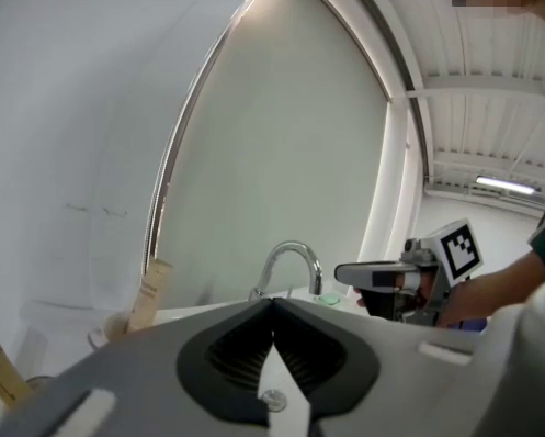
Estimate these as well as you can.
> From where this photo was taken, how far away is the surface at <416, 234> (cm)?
About 278.2 cm
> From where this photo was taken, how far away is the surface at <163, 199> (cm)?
About 39.7 cm
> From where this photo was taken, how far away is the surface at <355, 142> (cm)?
About 98.8 cm
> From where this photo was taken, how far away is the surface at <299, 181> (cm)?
About 70.2 cm
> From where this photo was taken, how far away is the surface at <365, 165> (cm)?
About 114.1 cm
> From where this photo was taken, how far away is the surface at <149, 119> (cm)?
About 21.9 cm
